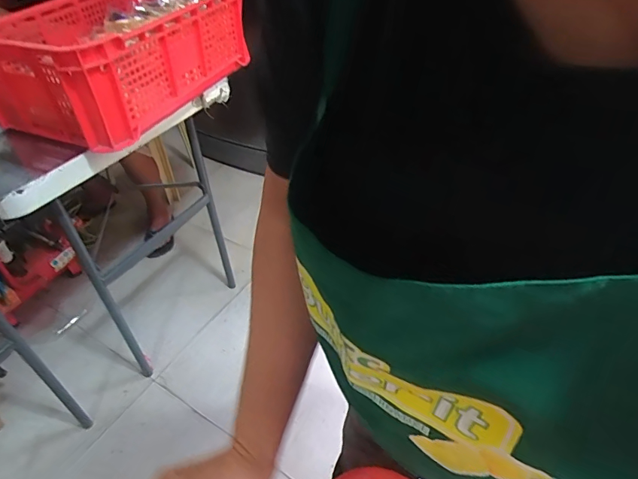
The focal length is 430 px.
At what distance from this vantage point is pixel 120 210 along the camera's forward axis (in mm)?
1518

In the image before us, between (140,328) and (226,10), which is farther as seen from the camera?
(140,328)

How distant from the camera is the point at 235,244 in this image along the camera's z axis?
155.9 cm

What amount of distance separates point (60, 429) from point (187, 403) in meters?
0.331

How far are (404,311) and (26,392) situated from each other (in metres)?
1.412

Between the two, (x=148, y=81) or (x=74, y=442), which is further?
(x=74, y=442)

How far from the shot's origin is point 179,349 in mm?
1299

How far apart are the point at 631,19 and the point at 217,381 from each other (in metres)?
1.286

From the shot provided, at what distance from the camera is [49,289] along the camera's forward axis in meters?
1.506

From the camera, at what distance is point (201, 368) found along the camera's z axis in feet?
4.177

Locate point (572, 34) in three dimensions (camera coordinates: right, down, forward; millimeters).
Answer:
(87, -71, 158)

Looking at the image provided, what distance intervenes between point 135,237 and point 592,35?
1676mm

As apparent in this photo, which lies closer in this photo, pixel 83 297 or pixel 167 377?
pixel 167 377

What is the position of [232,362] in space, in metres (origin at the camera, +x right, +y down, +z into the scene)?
(-0.270, 0.378, 1.304)

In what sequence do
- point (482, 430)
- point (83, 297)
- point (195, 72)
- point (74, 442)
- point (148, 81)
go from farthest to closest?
point (83, 297) > point (74, 442) > point (195, 72) > point (148, 81) > point (482, 430)

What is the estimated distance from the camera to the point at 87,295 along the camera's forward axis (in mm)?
1504

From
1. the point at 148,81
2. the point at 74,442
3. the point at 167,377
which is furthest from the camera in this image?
the point at 167,377

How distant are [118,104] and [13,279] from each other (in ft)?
2.938

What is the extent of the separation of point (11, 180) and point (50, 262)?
74.1cm

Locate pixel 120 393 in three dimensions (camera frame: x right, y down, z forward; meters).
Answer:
(-0.576, 0.448, 1.201)

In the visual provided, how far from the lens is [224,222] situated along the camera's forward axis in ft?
5.303

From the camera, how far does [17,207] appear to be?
680 millimetres

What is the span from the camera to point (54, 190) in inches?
28.89
